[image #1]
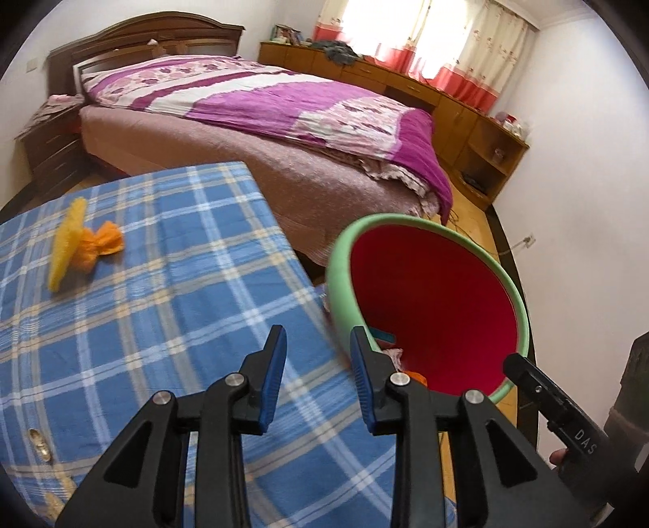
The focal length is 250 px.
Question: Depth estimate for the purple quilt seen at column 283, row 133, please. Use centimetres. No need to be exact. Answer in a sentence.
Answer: Its depth is about 62 centimeters.

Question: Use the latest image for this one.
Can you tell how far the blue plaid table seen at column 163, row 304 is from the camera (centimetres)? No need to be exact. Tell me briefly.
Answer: About 17 centimeters from the camera.

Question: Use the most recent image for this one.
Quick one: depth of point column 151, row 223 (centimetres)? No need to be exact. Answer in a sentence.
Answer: Point column 151, row 223 sits about 22 centimeters away.

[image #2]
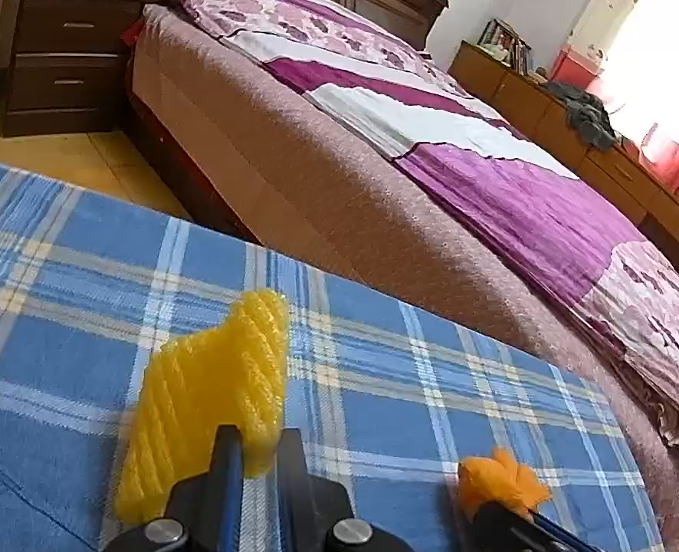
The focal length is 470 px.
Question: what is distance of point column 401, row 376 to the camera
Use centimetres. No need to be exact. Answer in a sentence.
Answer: Its depth is about 25 centimeters.

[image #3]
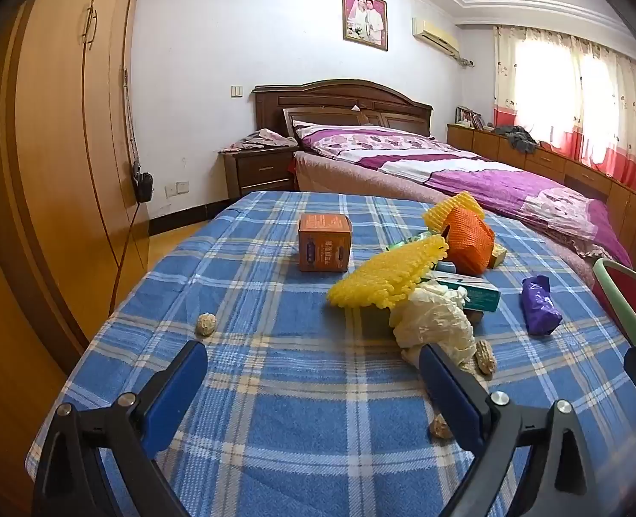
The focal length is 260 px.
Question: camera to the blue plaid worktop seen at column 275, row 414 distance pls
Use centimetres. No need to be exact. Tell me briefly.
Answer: 13 centimeters, roughly.

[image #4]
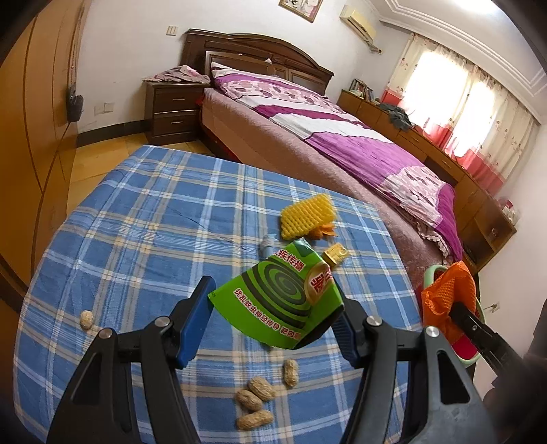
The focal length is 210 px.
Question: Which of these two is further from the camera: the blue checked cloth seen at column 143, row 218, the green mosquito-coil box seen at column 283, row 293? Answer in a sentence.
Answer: The blue checked cloth is the farther one.

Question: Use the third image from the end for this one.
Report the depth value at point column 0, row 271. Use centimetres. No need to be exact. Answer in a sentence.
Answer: It's roughly 17 centimeters from the lens.

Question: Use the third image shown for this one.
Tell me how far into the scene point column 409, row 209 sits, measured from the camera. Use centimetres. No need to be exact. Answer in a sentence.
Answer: Its depth is about 43 centimeters.

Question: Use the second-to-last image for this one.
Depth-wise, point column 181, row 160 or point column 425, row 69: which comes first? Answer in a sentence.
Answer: The nearer one is point column 181, row 160.

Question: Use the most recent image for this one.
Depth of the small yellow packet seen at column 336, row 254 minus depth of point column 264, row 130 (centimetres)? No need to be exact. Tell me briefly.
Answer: Looks like -74 centimeters.

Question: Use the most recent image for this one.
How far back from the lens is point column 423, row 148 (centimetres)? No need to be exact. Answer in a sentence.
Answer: It's about 222 centimeters away.

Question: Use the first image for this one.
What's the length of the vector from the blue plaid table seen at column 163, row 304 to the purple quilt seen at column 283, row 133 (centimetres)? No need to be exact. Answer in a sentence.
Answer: The distance is about 61 centimeters.

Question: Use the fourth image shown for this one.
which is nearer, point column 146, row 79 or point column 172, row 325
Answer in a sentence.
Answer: The nearer one is point column 172, row 325.

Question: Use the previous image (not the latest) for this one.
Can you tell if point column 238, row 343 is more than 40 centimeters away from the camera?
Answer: no

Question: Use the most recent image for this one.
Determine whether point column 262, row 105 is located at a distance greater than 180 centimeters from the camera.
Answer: no

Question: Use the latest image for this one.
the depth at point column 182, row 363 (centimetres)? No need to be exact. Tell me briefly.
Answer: Approximately 6 centimeters.

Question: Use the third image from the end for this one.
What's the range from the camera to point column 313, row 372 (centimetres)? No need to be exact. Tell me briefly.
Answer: 22 centimeters or so.

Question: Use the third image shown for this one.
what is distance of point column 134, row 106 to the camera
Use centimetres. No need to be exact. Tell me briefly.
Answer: Approximately 124 centimeters.

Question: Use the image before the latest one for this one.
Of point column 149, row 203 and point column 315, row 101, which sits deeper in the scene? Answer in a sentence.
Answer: Point column 315, row 101 is the more distant one.

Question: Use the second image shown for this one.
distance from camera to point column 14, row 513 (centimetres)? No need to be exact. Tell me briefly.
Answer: Depth: 11 centimeters.

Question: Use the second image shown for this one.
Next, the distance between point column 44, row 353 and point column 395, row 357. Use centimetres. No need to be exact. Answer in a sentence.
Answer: It's about 18 centimeters.

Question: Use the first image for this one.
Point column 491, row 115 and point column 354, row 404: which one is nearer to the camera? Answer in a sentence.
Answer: Point column 354, row 404 is the nearer one.

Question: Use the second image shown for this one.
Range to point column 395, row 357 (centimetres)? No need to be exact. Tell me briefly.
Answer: Close to 26 centimeters.

